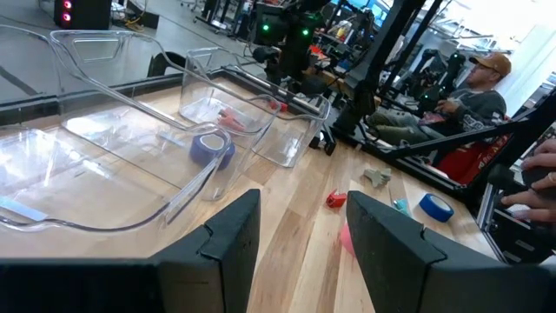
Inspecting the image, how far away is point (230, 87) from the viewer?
73.4cm

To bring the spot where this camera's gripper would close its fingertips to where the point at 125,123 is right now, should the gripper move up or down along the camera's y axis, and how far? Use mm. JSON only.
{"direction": "up", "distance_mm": 72}

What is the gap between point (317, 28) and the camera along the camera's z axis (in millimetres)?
574

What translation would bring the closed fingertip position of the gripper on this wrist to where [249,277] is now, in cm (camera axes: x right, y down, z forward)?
(-2.0, 1.8, -2.1)

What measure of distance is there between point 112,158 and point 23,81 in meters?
2.251

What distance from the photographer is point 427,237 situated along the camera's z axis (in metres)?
0.068

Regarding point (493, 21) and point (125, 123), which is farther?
point (493, 21)

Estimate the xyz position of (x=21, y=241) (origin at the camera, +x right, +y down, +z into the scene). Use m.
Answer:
(-0.204, 0.065, 0.220)

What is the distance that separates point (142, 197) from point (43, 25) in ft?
11.818

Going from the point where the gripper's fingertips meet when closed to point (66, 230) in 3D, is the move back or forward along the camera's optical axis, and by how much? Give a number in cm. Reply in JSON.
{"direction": "forward", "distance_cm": 13.2}

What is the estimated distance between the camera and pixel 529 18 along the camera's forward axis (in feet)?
10.883

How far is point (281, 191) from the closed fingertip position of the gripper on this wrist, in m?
0.322

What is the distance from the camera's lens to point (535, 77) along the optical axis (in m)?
3.102

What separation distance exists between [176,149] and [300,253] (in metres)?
0.222

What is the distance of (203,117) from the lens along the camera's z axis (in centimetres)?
52.2

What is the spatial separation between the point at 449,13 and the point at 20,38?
15.098 feet

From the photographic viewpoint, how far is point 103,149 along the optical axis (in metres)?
0.346

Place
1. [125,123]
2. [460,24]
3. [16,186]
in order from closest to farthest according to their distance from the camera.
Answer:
[16,186]
[125,123]
[460,24]

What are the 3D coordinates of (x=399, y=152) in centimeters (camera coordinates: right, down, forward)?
(31.1, -1.7, 73.1)

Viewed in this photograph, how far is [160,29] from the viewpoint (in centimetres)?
426.0

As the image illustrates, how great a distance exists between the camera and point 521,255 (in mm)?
726

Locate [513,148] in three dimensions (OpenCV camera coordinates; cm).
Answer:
(54.2, -2.5, 64.4)

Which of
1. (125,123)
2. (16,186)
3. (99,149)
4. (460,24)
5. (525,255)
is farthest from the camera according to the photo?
(460,24)

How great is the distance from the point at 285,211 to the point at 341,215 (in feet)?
0.344

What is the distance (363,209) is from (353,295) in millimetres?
269

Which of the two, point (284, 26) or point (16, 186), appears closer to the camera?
point (16, 186)

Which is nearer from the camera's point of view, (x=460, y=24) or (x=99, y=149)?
(x=99, y=149)
